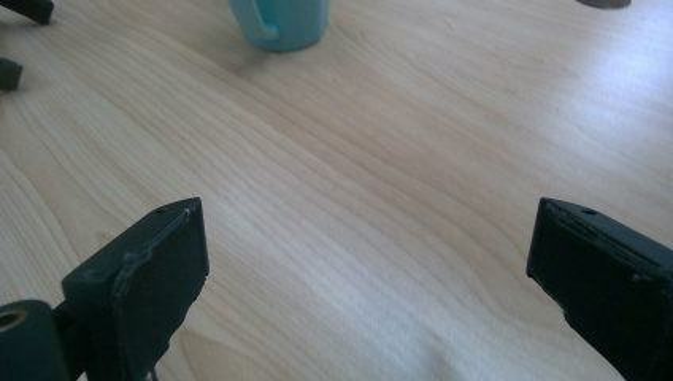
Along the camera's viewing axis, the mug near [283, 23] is 24.4 centimetres out.
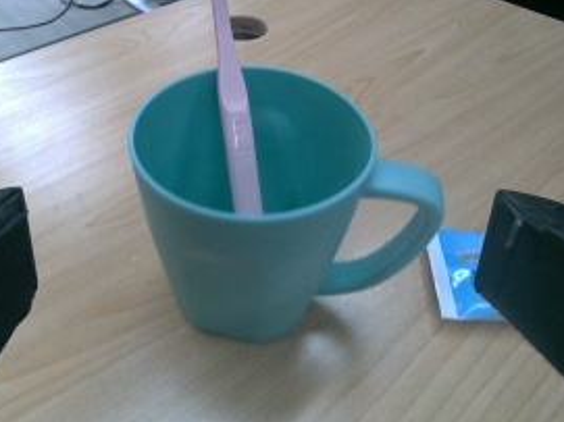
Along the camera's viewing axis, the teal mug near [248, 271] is 15.4 centimetres out.
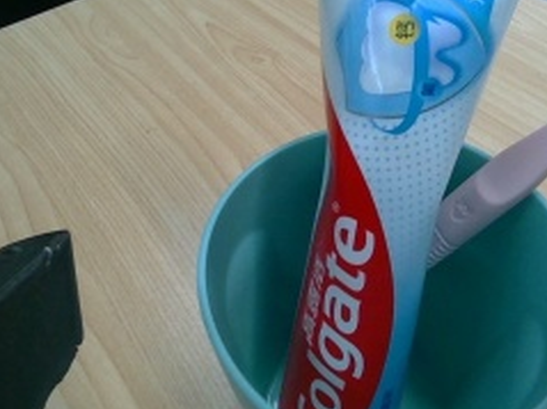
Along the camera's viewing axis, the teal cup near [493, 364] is 13.7 centimetres out.
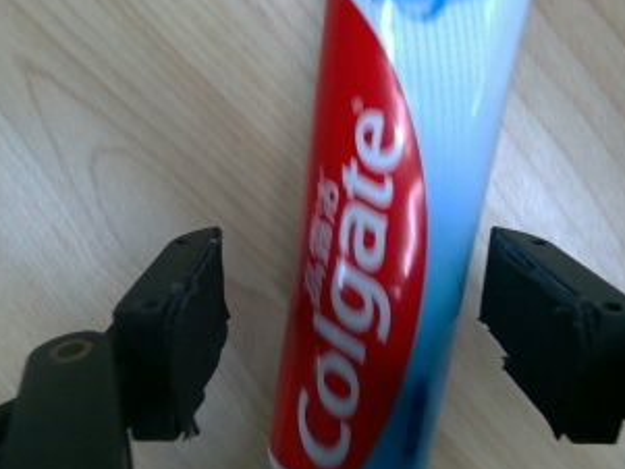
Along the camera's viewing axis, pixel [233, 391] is 12.9 centimetres out.
